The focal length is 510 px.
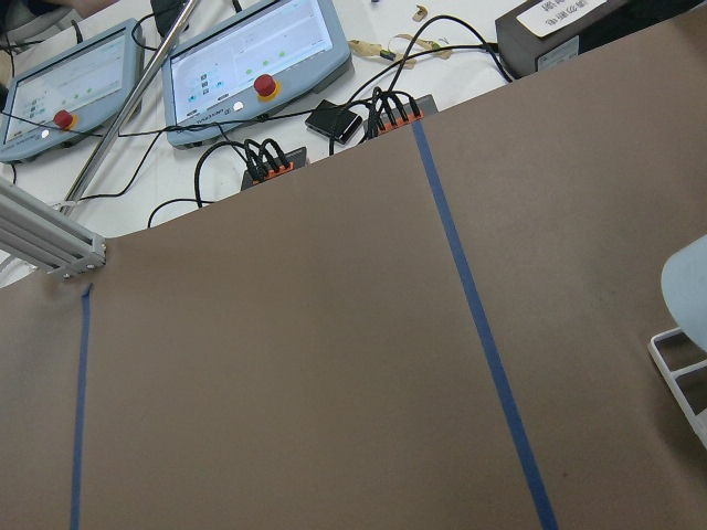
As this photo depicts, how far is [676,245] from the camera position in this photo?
1.249ft

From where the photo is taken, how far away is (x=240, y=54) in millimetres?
776

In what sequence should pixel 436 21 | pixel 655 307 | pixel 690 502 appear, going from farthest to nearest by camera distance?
pixel 436 21 → pixel 655 307 → pixel 690 502

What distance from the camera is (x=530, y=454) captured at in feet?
1.170

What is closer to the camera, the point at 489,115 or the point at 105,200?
the point at 489,115

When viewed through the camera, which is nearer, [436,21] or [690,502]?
[690,502]

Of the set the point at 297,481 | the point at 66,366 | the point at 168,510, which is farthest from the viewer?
the point at 66,366

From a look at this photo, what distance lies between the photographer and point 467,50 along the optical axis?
2.176 feet

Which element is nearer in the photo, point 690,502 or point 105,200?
point 690,502

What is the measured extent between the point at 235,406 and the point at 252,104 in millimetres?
439

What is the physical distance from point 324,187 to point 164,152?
1.268 feet

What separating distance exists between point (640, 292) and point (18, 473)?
58.6 cm

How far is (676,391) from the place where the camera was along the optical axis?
0.334m

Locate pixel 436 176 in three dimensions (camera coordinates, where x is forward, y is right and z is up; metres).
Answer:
(0.477, 0.077, 0.082)

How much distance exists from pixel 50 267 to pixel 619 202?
0.568 metres

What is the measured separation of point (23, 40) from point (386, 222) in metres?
1.229

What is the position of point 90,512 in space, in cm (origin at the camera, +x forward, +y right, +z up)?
(45.6, -23.7, -22.4)

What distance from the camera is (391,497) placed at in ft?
1.233

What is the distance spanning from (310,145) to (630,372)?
0.478 meters

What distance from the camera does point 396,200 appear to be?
482mm

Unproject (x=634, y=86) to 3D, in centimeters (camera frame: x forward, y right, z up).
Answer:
(44.6, 24.5, 15.5)

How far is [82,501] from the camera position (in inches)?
18.23

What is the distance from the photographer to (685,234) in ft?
1.251
